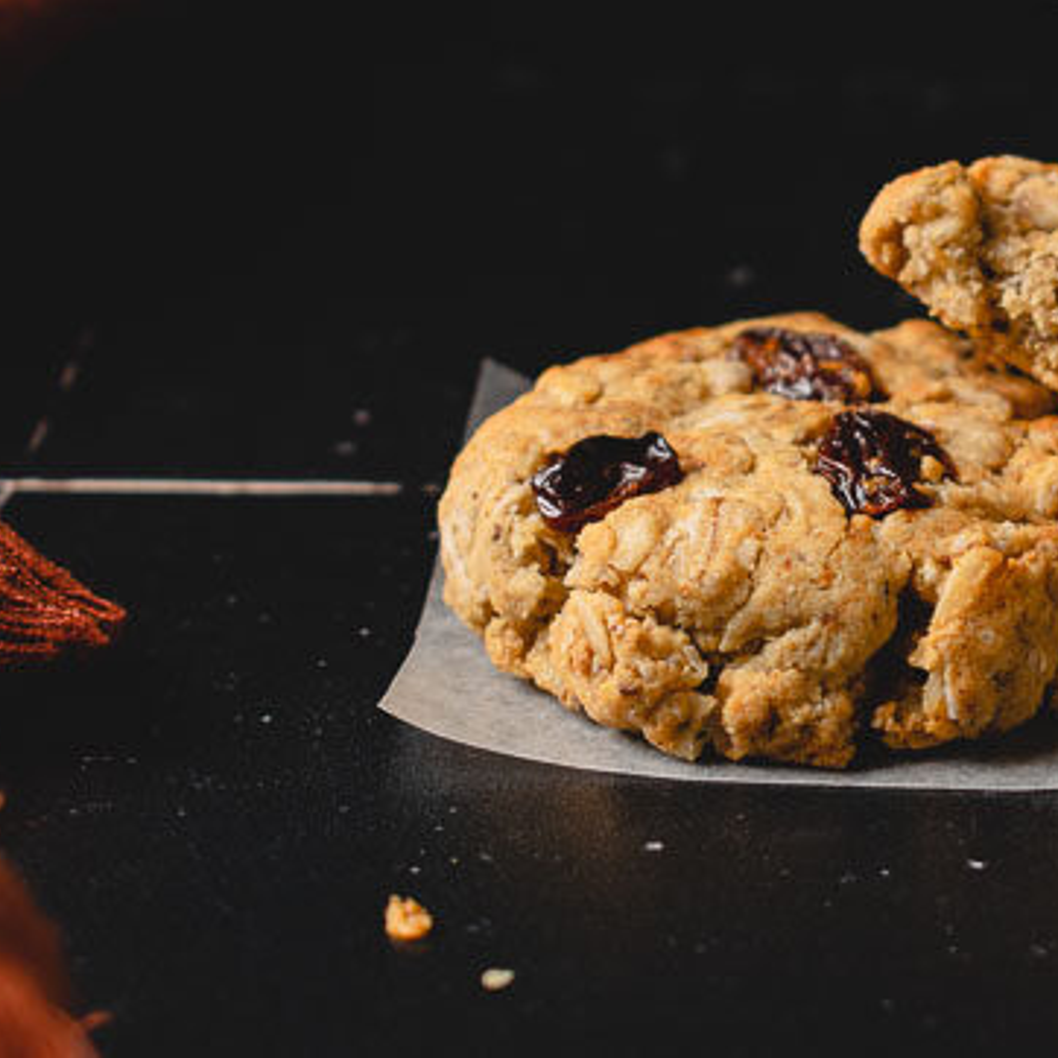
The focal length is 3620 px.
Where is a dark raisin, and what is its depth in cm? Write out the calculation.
Pixel: (805, 366)
Edges: (735, 346), (884, 393)
Apparent span = √((884 − 735)² + (393 − 346)²) = 156 px
Actual span ≈ 1.5 cm
Depth = focal length × actual span ÷ apparent span = 3620 × 1.5 ÷ 156 = 34.8 cm
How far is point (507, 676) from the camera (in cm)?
34.3
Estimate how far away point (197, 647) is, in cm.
35.1
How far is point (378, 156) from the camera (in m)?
0.449
